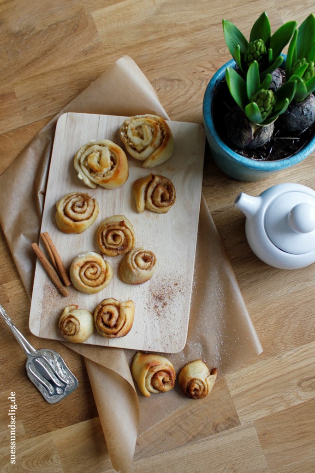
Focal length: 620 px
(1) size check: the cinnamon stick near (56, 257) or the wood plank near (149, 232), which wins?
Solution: By real-world size, the winner out of the cinnamon stick near (56, 257) and the wood plank near (149, 232) is the wood plank.
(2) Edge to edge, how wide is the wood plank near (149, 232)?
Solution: To fit around the wood plank near (149, 232), the fingers should spread 8.3 inches.
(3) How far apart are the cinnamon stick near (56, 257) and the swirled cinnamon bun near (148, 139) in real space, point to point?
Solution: The direct distance between the cinnamon stick near (56, 257) and the swirled cinnamon bun near (148, 139) works out to 8.6 inches.
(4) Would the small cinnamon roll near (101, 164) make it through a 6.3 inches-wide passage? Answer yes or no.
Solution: yes
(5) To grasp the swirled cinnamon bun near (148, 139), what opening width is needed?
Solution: The swirled cinnamon bun near (148, 139) has a width of 2.8 inches.
